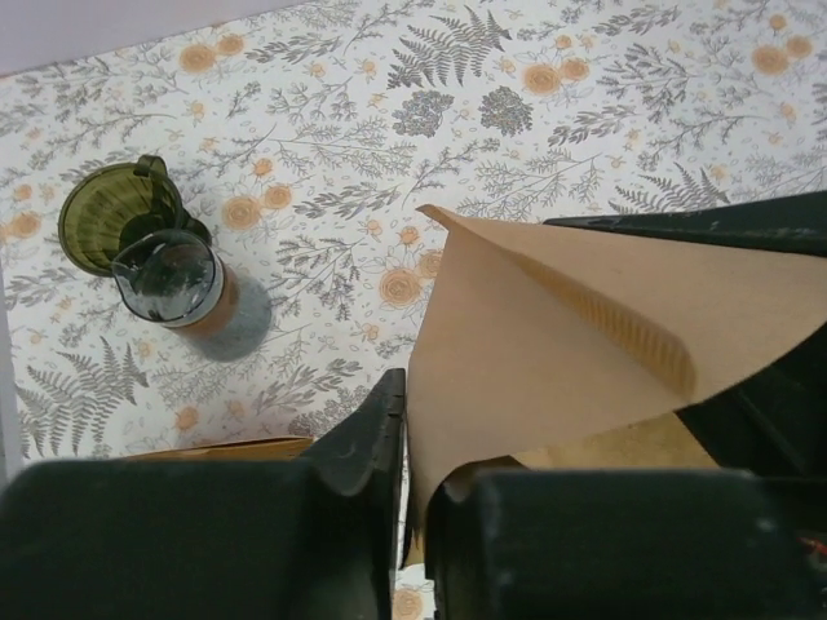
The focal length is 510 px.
How far do I shift left or right to line up with the brown paper coffee filter at 564,336? 3.5 centimetres to the right
